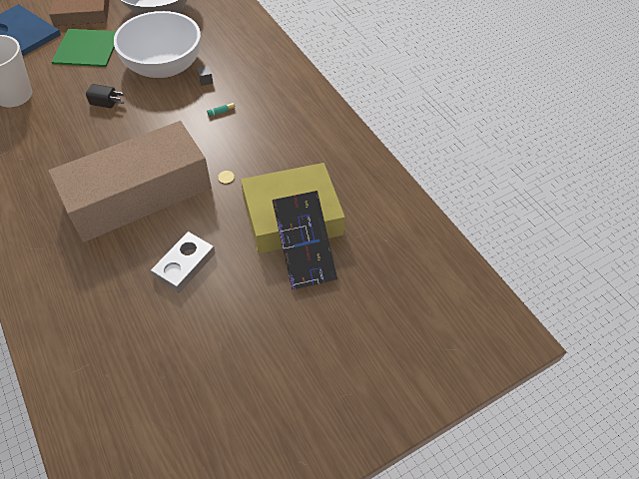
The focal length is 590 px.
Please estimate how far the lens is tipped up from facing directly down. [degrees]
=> ~35°.
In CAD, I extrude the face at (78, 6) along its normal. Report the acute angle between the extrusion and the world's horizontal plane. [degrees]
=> ~90°.
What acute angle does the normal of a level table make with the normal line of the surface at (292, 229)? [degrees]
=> ~32°.
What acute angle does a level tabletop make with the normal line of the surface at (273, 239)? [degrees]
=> ~0°.
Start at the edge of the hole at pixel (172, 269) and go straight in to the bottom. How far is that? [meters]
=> ~0.005 m.
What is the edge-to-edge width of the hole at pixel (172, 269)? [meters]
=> ~0.022 m.
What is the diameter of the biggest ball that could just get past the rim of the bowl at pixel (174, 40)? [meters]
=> ~0.131 m.
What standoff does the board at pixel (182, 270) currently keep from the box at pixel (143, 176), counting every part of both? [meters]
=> ~0.066 m.
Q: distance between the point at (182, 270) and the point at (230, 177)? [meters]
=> ~0.180 m.
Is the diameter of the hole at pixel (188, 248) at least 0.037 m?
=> No.
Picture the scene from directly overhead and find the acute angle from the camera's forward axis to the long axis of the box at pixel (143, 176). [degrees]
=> ~58°.
